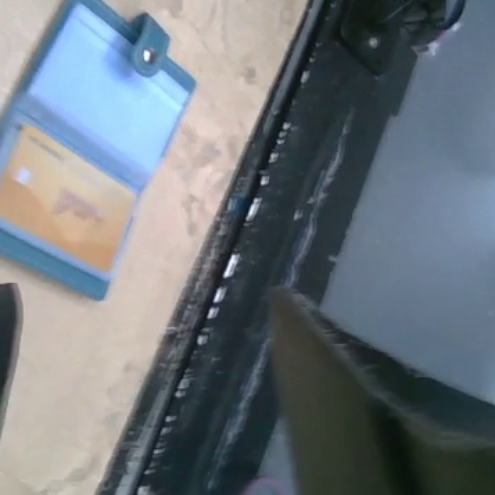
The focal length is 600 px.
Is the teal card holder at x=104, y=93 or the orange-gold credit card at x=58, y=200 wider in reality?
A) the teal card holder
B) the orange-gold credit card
A
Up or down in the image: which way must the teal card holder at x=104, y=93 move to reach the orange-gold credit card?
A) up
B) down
B
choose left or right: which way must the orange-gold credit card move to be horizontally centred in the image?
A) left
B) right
B
